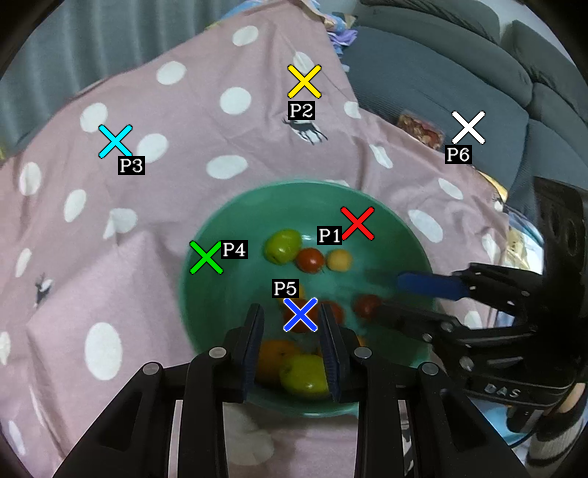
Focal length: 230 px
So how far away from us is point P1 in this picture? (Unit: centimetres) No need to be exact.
24 cm.

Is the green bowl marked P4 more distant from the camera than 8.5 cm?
Yes.

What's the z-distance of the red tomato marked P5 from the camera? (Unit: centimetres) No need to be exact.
19 cm.

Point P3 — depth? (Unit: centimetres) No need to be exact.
32 cm.

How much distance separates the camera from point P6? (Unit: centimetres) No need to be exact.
39 cm.

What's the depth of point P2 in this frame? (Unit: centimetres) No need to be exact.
41 cm.

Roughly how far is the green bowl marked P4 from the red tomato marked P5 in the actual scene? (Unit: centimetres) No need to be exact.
10 cm.

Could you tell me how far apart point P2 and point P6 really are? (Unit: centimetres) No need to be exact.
44 cm.

